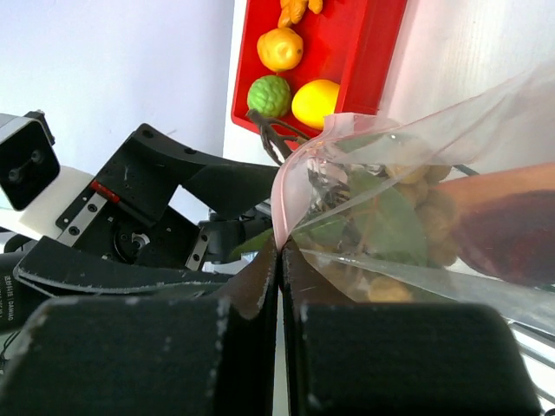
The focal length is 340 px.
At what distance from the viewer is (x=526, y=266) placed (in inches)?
11.49

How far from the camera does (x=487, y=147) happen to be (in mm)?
330

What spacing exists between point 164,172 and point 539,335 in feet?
1.16

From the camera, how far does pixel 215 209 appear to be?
272mm

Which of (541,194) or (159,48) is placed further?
(159,48)

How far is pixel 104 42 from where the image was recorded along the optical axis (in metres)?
0.69

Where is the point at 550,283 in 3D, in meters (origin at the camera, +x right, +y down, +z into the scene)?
(0.234, 0.080, 0.282)

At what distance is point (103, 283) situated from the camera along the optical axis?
0.16m

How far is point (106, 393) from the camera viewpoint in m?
0.03

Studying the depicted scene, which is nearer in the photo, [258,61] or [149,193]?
[149,193]

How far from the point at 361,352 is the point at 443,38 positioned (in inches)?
16.47

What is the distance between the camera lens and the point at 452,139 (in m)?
0.35

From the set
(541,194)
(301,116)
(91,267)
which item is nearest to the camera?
(91,267)

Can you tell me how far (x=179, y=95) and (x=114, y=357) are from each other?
82.9 cm

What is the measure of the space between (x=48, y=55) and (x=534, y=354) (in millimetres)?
862

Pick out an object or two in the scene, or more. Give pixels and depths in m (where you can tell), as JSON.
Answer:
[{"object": "zipper", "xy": [282, 204], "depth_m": 0.154}, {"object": "reddish meat slice", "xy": [512, 230]}]

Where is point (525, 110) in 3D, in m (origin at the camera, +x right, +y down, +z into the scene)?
(0.227, -0.075, 0.306)

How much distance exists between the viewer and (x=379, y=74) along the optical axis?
41.1cm
